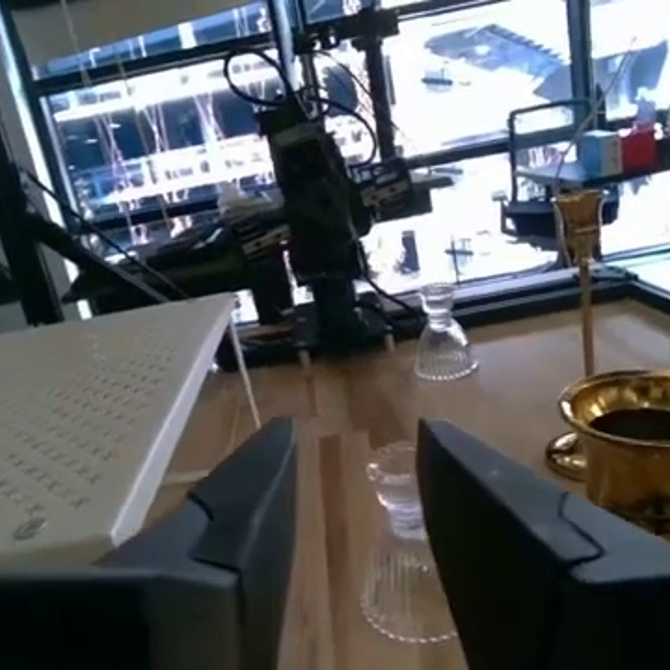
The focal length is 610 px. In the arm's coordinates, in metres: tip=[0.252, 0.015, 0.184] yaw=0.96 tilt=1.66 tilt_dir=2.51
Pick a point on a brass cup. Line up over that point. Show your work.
Brass cup: at (646, 458)
Where the gripper would land: (405, 654)
Gap right in the image ≈ 0.052 m
Gap up in the image ≈ 0.003 m
Image right, in the arm's axes = (cos(yaw), sin(yaw)) = (cos(0.96), sin(0.96)) = (0.574, 0.819)
Image up, in the arm's axes = (-sin(yaw), cos(yaw)) = (-0.819, 0.574)
Move = gap right * image right + gap up * image up = 0.052 * (0.574, 0.819) + 0.003 * (-0.819, 0.574) = (0.027, 0.044) m
Target = tip + move = (0.252, 0.015) + (0.027, 0.044) = (0.279, 0.059) m
Length of the move = sqrt(0.027^2 + 0.044^2) = 0.052 m
Lined up before moving (within 0.02 m)? 0.052 >= 0.02, so no
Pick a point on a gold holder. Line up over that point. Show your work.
Gold holder: at (577, 205)
Where the gripper would land: (405, 654)
Gap right in the image ≈ 0.162 m
Gap up in the image ≈ 0.288 m
Image right, in the arm's axes = (cos(yaw), sin(yaw)) = (cos(0.96), sin(0.96)) = (0.574, 0.819)
Image up, in the arm's axes = (-sin(yaw), cos(yaw)) = (-0.819, 0.574)
Move = gap right * image right + gap up * image up = 0.162 * (0.574, 0.819) + 0.288 * (-0.819, 0.574) = (-0.143, 0.298) m
Target = tip + move = (0.252, 0.015) + (-0.143, 0.298) = (0.109, 0.313) m
Length of the move = sqrt((-0.143)^2 + 0.298^2) = 0.331 m
Lined up before moving (within 0.02 m)? 0.331 >= 0.02, so no
